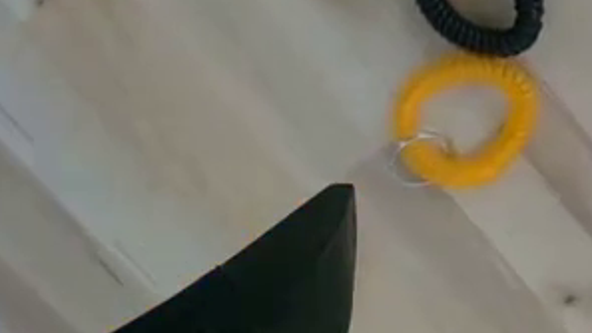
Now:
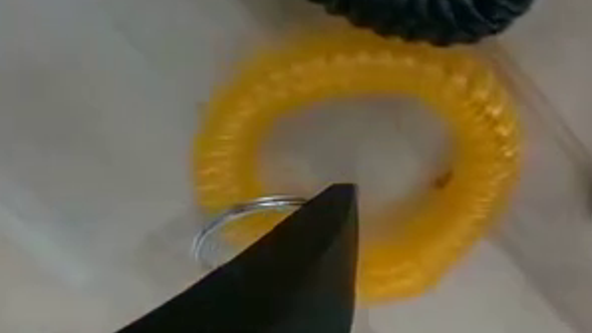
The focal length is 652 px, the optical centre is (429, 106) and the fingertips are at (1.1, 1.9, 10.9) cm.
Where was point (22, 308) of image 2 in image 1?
[286, 200]
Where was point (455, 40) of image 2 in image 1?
[507, 55]
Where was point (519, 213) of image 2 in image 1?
[537, 143]
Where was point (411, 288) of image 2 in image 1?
[486, 178]
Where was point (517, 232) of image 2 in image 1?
[537, 154]
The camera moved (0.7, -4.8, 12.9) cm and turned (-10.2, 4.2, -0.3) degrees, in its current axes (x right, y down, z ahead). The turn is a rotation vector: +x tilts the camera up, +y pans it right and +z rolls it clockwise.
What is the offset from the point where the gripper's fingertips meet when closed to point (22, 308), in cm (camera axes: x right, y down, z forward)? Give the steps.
Match in image 1: (286, 200)
Lens distortion: small
With the camera's turn undone = (286, 200) rotated by (10.2, -4.2, 0.3) degrees = (236, 83)
Parallax in y = 83 - 308 = -225 px
Pixels from centre = 83 - 106 = -23 px
Depth = (focal length × move down - pixels from centre × move ahead) / parallax = (652 × (-4.8) - (-23) × 12.9) / (-225) = (-3129.6 - (-296.7)) / (-225) = -2832.9 / (-225) = 12.6 cm
Right of the camera ≈ -8.0 cm
Down from the camera ≈ 4.0 cm
Offset = (right, down, depth) - fingertips = (-8.0, 4.0, 12.6) - (1.1, 1.9, 10.9) = (-9.1, 2.1, 1.7) cm
Between the fingers? no
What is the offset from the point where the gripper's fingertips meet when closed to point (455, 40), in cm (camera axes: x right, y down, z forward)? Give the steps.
Match in image 1: (507, 55)
Lens distortion: small
With the camera's turn undone = (507, 55) rotated by (10.2, -4.2, 0.3) degrees = (461, -64)
Parallax in y = -64 - 40 = -104 px
Pixels from centre = -64 - 106 = -170 px
Depth = (focal length × move down - pixels from centre × move ahead) / parallax = (652 × (-4.8) - (-170) × 12.9) / (-104) = (-3129.6 - (-2193)) / (-104) = -936.6 / (-104) = 9.0 cm
Right of the camera = (x - centre x) × depth / focal length = (455 - 429) × 9.0 / 652 = 0.4 cm
Down from the camera = (y - centre y) × depth / focal length = (40 - 106) × 9.0 / 652 = -0.9 cm
Offset = (right, down, depth) - fingertips = (0.4, -0.9, 9.0) - (1.1, 1.9, 10.9) = (-0.7, -2.8, -1.9) cm
Between the fingers? no
